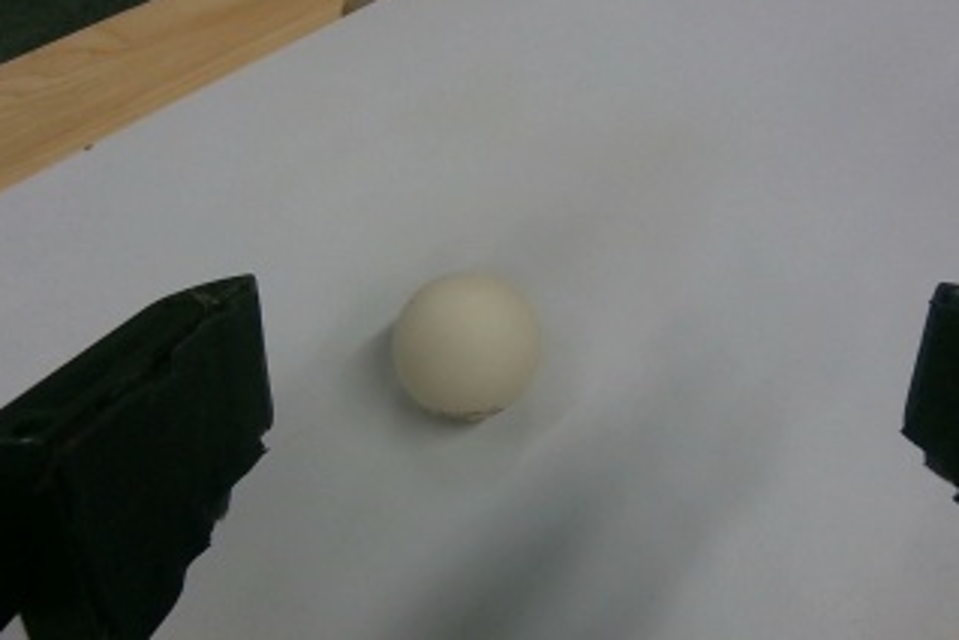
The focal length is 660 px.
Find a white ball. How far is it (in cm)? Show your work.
Pixel: (467, 344)
Edge pixels: (397, 381), (534, 312)
Size in the image = √((534 − 397)² + (381 − 312)²) = 153 px
Actual size ≈ 4.0 cm
Distance = focal length × actual size / size in the image = 660 × 4.0 / 153 = 17.3 cm
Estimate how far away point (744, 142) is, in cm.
25.8
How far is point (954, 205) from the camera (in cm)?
24.6
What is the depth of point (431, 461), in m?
0.182
